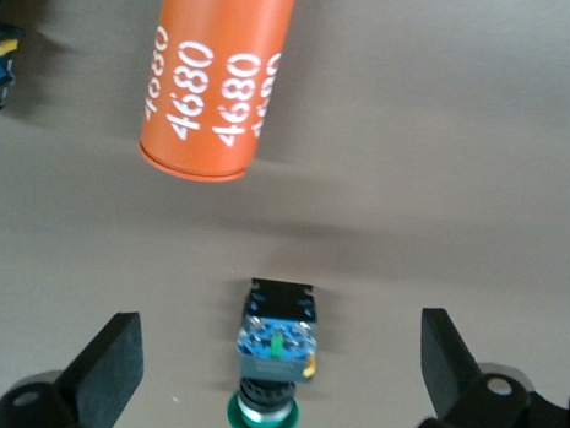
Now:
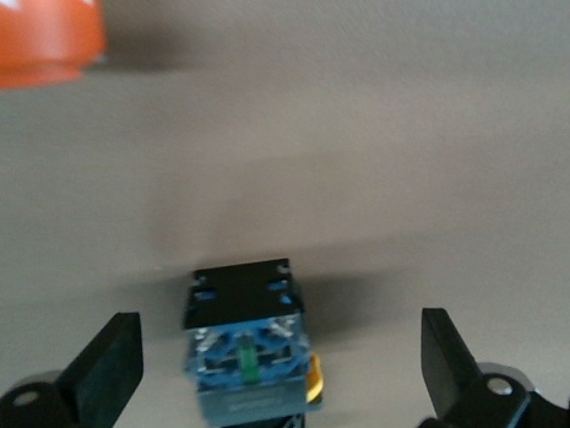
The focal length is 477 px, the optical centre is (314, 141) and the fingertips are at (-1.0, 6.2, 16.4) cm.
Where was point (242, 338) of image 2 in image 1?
[278, 329]
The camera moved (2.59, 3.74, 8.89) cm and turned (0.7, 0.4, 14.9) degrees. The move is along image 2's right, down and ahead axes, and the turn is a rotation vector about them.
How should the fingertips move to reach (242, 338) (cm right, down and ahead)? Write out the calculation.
Same point in image 1: (278, 329)
Lens distortion: small
Corrected for the turn = (278, 329) rotated by (-0.7, -0.4, -14.9) degrees = (325, 339)
Parallax in x = 325 - 242 = 83 px
Pixels from centre = 325 - 314 = 11 px
Depth = (focal length * move right - pixels from centre * move ahead) / parallax = (477 * 2.59 - 11 * 8.89) / 83 = (1235.43 - 97.79) / 83 = 1137.64 / 83 = 13.7 cm
Right of the camera = (x - centre x) * depth / focal length = (242 - 314) * 13.7 / 477 = -2.1 cm
Down from the camera = (y - centre y) * depth / focal length = (338 - 141) * 13.7 / 477 = 5.7 cm
Offset = (right, down, depth) - fingertips = (-2.1, 5.7, 13.7) - (-1.0, 6.2, 16.4) = (-1.1, -0.5, -2.7) cm
Would the fingertips close on that exact spot? maybe
